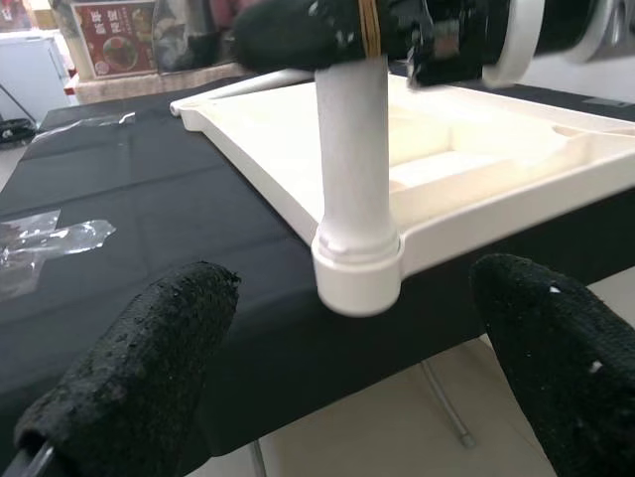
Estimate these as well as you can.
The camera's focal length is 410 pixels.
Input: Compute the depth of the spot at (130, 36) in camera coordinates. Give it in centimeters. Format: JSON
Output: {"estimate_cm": 114.8}
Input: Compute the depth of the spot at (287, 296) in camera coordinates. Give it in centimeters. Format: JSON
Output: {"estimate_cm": 27.1}
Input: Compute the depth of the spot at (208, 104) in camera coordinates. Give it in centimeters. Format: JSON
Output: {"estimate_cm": 65.4}
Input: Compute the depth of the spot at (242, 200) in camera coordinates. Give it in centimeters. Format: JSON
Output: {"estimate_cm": 40.3}
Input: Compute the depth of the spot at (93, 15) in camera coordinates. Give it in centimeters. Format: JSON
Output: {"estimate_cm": 109.9}
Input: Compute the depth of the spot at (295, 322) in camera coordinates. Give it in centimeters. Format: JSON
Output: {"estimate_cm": 26.8}
